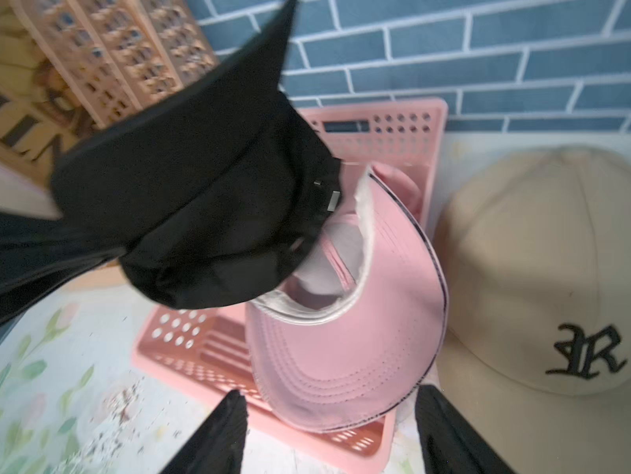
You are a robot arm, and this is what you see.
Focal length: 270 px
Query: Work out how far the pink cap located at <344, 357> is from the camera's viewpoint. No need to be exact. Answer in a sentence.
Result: In camera coordinates, the pink cap located at <344, 357> has a depth of 20 centimeters.
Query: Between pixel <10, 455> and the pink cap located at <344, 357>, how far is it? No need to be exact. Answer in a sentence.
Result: As the crow flies, the pink cap located at <344, 357> to pixel <10, 455> is 48 centimeters.
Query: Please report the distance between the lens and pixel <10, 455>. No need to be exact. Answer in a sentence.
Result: Pixel <10, 455> lies at roughly 35 centimeters from the camera.
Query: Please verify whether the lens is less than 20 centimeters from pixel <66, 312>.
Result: no
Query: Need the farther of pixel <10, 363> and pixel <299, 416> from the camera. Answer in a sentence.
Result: For pixel <10, 363> versus pixel <299, 416>, the deeper object is pixel <10, 363>.
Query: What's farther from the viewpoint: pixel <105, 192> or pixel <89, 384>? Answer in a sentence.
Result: In this photo, of pixel <105, 192> and pixel <89, 384>, the more distant one is pixel <89, 384>.
